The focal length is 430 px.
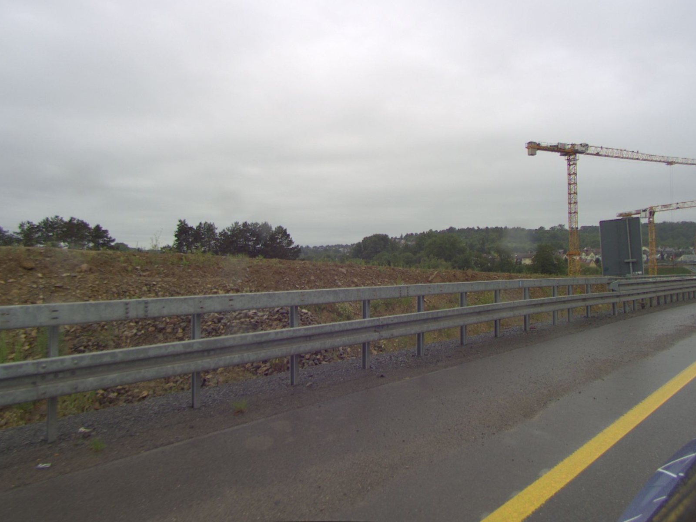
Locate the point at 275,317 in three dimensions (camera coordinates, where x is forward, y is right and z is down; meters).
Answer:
(9.25, -1.57, 1.17)

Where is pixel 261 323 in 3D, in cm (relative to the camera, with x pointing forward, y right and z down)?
(889, -181, 125)

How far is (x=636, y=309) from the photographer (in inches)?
564

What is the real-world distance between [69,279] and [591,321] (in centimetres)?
1276

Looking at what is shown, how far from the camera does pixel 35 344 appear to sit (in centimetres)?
762

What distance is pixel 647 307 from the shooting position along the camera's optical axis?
50.1 ft

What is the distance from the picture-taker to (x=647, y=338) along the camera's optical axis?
8703 mm

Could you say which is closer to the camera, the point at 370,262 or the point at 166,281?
the point at 166,281

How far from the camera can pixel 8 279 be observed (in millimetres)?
8826

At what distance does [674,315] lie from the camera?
494 inches

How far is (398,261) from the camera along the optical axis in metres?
20.4

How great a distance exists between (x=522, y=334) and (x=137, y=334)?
7.81 m

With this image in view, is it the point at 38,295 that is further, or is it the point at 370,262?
the point at 370,262

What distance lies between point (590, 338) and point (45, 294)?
36.9ft

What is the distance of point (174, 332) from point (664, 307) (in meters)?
15.9

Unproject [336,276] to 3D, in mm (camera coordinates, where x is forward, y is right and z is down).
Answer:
(15606, -455, 522)

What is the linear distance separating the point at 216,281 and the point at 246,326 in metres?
3.86

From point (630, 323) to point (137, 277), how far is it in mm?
12227

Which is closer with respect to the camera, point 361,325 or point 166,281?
point 166,281

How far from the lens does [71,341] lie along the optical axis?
8151 mm

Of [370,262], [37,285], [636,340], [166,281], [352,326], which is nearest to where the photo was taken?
[636,340]

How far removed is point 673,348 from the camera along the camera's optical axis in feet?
25.6

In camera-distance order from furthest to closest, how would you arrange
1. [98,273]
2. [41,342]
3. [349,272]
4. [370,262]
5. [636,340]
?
[370,262] → [349,272] → [98,273] → [636,340] → [41,342]
